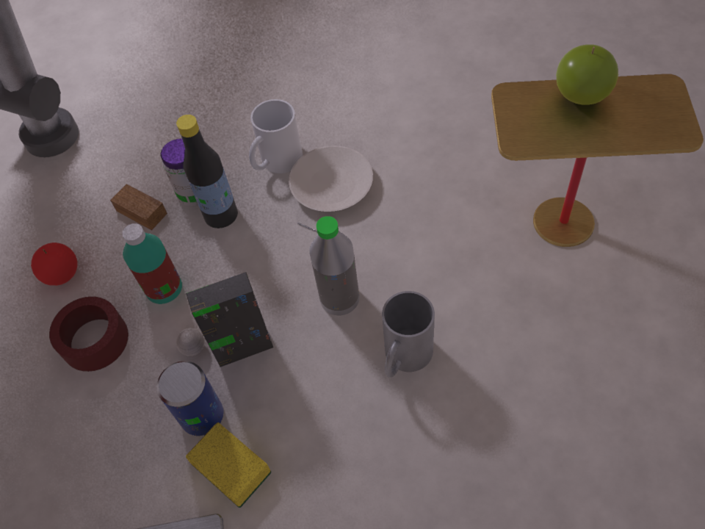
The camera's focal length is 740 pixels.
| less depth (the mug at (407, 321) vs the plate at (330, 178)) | mug |
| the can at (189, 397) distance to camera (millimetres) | 983 |
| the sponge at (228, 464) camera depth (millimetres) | 1021 |
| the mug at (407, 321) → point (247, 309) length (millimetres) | 247 |
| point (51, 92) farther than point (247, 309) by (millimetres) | 290 |
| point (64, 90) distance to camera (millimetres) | 1498 |
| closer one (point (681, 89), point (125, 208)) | point (681, 89) |
